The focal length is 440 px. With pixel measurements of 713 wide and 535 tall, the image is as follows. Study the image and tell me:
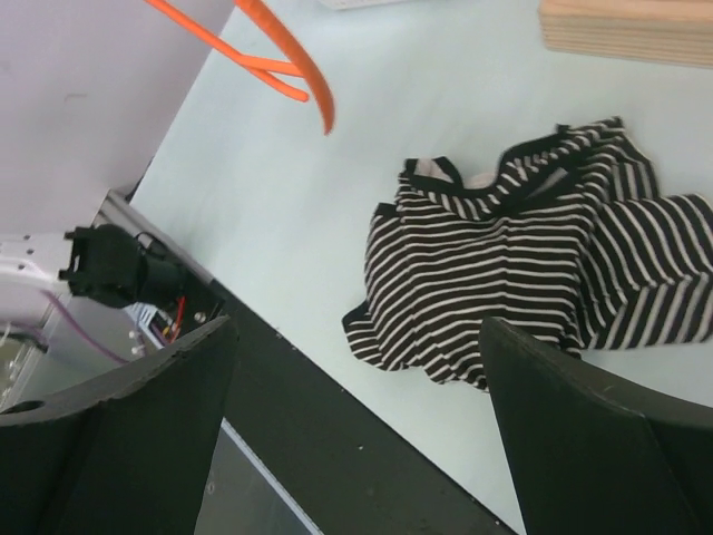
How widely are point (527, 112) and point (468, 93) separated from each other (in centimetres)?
6.9

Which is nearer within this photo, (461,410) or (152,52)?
(461,410)

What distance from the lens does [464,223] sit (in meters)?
0.345

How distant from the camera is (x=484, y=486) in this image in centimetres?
35.0

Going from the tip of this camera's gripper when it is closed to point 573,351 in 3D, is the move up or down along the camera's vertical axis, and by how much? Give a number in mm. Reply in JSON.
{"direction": "down", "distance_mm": 38}

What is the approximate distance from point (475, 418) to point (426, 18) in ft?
1.448

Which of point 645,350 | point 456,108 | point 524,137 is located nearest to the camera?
point 645,350

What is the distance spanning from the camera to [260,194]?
579mm

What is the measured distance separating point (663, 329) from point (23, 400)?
974mm

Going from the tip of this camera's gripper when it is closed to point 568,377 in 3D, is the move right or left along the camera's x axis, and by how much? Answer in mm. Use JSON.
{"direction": "right", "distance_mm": 44}

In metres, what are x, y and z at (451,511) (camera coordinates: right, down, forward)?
(0.074, 0.199, 0.357)

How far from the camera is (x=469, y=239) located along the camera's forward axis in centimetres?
33.9

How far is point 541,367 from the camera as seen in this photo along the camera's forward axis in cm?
9.8

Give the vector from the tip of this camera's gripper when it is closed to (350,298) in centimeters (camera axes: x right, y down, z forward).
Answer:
(-1.1, 1.2, 31.3)

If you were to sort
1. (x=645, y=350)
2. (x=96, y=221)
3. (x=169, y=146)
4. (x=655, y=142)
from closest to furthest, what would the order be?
(x=645, y=350) → (x=655, y=142) → (x=169, y=146) → (x=96, y=221)

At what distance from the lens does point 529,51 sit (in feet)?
1.389

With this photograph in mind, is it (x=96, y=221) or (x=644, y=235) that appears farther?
(x=96, y=221)

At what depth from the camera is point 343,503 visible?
0.406m

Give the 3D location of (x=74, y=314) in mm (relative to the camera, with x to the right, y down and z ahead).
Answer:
(-506, 78, 759)

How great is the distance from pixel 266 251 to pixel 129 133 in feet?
1.427

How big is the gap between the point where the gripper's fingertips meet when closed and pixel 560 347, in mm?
192

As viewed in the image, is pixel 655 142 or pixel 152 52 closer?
pixel 655 142

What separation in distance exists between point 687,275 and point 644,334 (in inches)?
1.87

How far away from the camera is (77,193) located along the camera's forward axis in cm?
75.8

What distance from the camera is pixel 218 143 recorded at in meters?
0.658

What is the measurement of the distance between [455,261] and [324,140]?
28.4cm

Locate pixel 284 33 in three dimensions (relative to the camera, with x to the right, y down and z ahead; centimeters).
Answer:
(-3.9, -12.1, 22.2)
